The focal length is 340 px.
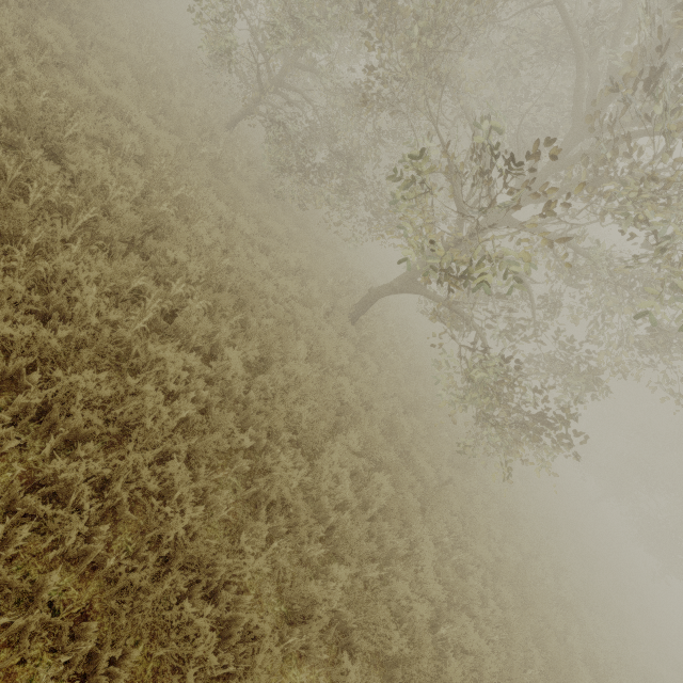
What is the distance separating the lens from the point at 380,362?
11078 millimetres

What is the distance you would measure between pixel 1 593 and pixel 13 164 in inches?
186

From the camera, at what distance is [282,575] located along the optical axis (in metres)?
4.21

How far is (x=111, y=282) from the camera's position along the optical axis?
4598 millimetres

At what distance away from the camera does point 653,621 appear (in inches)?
764

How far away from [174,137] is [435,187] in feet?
22.3

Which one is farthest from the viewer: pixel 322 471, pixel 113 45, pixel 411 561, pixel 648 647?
pixel 648 647

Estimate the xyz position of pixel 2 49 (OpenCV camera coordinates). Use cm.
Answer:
(-585, -504, 589)

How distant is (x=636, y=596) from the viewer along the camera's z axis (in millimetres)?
20641

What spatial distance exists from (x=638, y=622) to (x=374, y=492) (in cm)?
2121

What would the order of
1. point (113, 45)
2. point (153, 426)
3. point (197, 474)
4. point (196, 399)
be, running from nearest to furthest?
point (153, 426), point (197, 474), point (196, 399), point (113, 45)

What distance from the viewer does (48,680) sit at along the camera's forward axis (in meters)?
2.51

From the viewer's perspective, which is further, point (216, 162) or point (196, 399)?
point (216, 162)

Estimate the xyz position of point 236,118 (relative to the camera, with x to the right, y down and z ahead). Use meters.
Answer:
(-3.69, -7.81, 11.98)

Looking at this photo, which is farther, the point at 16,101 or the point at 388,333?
the point at 388,333

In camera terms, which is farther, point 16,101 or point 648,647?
point 648,647

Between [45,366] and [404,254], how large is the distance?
4652mm

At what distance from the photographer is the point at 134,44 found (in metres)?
10.9

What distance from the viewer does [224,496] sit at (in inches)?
162

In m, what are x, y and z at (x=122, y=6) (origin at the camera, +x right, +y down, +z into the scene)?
(-7.71, -11.76, 12.00)

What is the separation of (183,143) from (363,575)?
10.7m

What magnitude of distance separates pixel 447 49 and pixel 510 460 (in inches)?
350

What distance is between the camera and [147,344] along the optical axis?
470 cm
